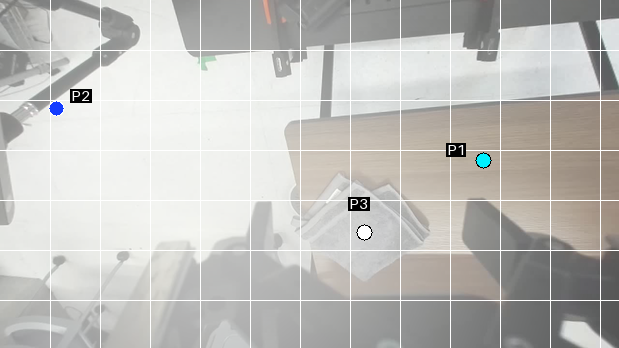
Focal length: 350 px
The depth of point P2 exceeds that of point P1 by 1.0m.
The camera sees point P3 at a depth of 0.7m.
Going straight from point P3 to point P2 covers 1.6m.
